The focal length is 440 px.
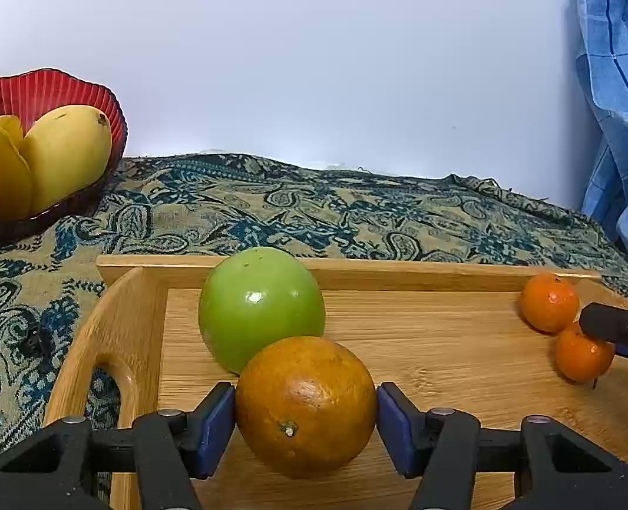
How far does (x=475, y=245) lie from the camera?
39.1cm

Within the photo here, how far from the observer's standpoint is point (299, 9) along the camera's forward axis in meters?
0.51

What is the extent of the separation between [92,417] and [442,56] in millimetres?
615

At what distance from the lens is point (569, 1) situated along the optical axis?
0.55m

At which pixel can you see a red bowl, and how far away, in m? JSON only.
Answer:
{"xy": [75, 92], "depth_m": 0.396}

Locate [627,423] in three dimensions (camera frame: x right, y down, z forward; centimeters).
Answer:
(19.2, 9.9, 20.3)

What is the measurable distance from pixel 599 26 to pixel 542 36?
4.23 inches

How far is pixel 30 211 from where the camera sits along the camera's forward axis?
1.010ft

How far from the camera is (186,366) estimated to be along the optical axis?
203 mm

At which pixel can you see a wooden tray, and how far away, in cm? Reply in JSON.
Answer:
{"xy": [458, 351], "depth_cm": 24.2}

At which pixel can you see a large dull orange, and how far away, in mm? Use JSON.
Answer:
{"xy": [305, 407], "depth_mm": 122}

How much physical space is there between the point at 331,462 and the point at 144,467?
67mm

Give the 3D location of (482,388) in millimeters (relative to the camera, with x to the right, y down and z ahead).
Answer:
(92, 71, 218)

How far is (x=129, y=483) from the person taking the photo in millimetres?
137

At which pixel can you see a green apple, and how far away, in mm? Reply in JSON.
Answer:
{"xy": [261, 315], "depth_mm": 180}

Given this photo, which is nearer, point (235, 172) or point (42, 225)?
point (42, 225)

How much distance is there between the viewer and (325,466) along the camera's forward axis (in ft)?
0.40

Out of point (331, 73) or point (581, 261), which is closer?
point (581, 261)

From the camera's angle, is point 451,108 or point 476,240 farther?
point 451,108

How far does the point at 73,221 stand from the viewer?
0.981 ft

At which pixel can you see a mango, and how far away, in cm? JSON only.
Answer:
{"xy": [66, 156], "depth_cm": 30.6}

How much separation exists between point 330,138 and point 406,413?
21.43 inches
